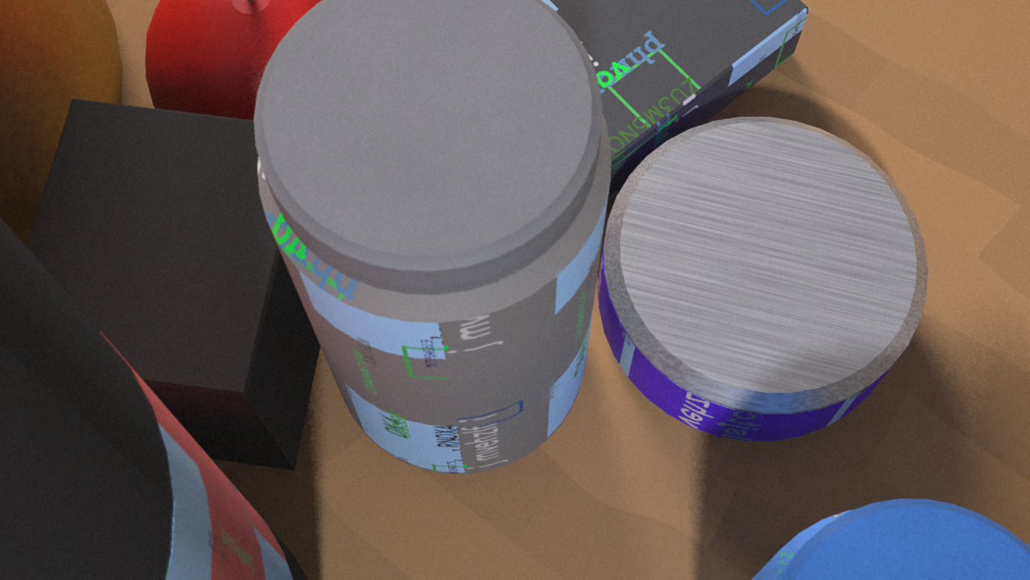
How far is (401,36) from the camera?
24.0 centimetres

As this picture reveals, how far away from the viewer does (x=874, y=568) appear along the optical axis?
0.792 feet

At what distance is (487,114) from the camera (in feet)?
0.767

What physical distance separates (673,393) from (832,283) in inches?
1.95

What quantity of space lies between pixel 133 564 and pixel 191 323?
129mm

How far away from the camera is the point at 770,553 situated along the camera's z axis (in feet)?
1.124

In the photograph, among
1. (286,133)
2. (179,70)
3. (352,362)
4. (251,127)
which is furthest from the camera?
(179,70)

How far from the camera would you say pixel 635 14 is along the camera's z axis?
1.235 feet

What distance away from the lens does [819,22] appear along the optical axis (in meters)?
0.405

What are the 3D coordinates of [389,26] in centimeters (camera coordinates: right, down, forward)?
(-2.3, -4.9, 24.1)

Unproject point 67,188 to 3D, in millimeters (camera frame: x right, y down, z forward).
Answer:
(-107, -24, 309)

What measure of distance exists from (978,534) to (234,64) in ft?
0.683

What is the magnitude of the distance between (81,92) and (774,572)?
0.229 m

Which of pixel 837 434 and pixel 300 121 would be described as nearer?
pixel 300 121

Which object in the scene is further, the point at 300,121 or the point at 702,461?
the point at 702,461

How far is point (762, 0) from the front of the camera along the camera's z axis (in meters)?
0.378

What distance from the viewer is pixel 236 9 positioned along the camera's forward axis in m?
0.332
